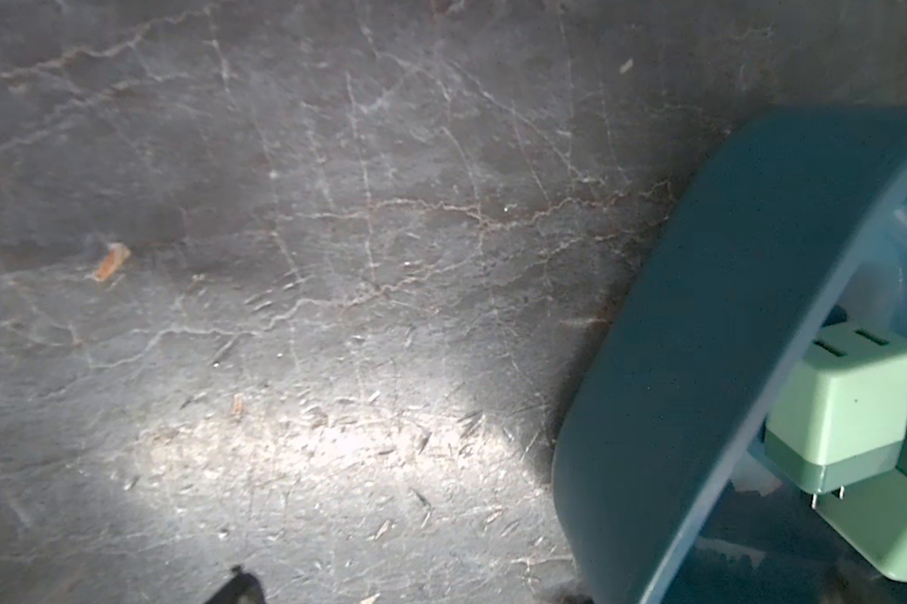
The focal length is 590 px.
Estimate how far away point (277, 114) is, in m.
0.119
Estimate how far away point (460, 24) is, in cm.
12.6
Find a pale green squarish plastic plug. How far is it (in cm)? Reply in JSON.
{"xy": [837, 419], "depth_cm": 18.3}
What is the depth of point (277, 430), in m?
0.141
